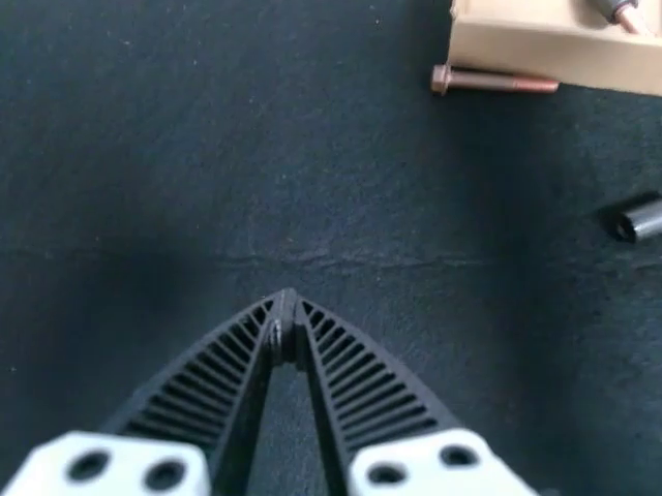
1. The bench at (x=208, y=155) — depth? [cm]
28.6 centimetres
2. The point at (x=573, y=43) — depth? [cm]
25.3 centimetres
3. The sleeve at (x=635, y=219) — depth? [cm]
25.1 centimetres
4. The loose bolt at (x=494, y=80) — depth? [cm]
28.3 centimetres
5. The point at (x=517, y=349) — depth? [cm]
24.2 centimetres
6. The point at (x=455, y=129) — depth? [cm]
28.3 centimetres
